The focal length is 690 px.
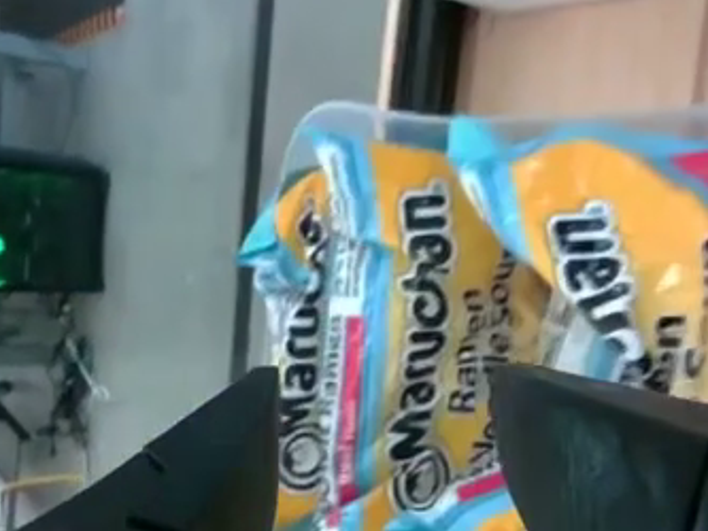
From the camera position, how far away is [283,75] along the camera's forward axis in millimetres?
1599

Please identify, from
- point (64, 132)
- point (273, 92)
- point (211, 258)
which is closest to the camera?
point (273, 92)

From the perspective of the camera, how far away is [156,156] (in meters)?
2.054

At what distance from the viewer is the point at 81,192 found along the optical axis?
223.5cm

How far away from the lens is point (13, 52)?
93.48 inches

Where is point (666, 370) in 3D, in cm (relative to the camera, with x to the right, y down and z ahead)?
(6.2, 2.1, 13.9)

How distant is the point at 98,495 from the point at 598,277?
10.9 centimetres

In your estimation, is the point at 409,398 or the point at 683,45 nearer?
the point at 409,398

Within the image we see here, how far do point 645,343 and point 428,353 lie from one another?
0.059 m

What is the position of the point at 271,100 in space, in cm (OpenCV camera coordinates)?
(-19.9, -39.1, 164.0)

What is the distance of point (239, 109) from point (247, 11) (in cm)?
24.0

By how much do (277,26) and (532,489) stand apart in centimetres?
165.6

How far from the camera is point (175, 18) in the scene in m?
1.976

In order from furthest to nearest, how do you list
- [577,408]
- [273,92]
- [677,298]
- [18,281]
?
[18,281], [273,92], [677,298], [577,408]

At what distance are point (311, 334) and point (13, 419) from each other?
292.7 centimetres

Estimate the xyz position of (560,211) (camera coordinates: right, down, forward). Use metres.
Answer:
(0.043, -0.011, 0.147)

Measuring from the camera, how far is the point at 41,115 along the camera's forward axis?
253.1cm

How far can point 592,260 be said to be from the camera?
0.469ft

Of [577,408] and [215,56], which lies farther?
[215,56]

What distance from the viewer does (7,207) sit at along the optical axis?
2.117 m

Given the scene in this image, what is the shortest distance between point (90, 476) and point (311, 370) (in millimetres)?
2388

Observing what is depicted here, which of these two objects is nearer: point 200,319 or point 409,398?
point 409,398

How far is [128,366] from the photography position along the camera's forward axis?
84.08 inches
